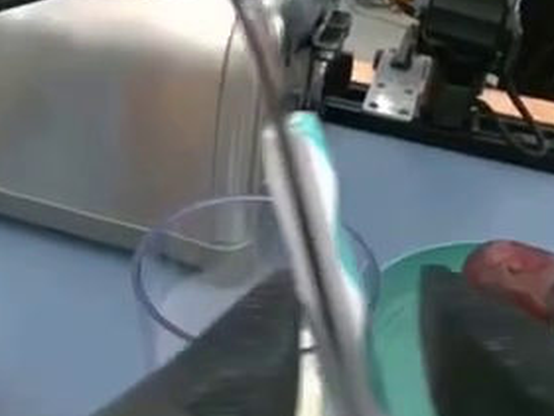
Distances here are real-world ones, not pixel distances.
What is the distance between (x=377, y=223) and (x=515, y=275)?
7.02 inches

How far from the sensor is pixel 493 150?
63.3cm

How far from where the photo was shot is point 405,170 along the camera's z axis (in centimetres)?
59.9

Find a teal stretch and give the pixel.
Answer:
(310, 176)

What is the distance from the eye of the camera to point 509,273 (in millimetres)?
353

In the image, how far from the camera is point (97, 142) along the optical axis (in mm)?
406

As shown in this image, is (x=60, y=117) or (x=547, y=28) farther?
(x=547, y=28)

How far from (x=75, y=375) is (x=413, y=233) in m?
0.279

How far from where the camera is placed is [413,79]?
2.278 feet

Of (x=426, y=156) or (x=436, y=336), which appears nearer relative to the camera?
(x=436, y=336)

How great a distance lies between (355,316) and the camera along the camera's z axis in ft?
0.322

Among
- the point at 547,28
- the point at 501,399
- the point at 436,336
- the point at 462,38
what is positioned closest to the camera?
the point at 501,399

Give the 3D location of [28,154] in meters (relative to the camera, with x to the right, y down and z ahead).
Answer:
(-0.163, -0.035, 0.425)

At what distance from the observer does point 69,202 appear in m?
0.439

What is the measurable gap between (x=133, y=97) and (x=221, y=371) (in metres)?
0.333

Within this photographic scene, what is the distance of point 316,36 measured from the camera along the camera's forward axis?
462 mm

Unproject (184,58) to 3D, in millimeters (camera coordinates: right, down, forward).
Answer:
(-52, -85, 361)

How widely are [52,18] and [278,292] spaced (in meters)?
0.329
